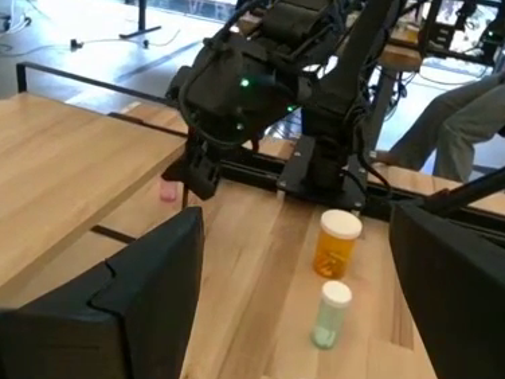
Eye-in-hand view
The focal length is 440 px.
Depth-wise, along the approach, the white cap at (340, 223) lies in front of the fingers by 32.5 cm.
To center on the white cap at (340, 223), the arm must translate right.
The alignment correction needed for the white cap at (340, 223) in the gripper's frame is 8.0 cm right and 18.4 cm down.
